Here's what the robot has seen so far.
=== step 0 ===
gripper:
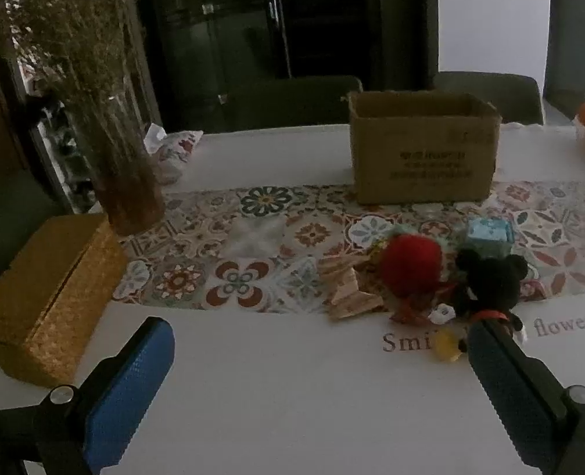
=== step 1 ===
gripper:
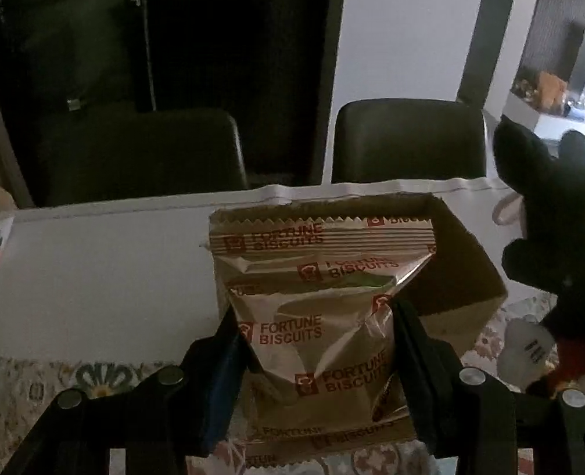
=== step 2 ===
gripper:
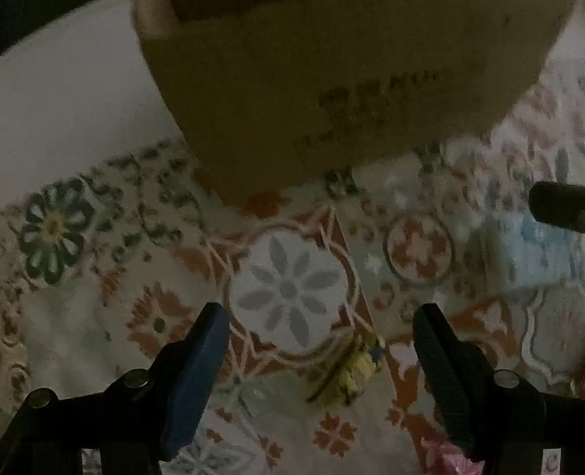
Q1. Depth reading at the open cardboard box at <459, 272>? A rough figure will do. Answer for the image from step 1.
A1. 13 inches

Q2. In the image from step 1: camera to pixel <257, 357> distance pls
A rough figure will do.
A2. 4 inches

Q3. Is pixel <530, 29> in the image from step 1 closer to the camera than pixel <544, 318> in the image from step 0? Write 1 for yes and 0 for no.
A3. 0

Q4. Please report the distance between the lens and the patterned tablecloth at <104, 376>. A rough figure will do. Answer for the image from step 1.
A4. 14 inches

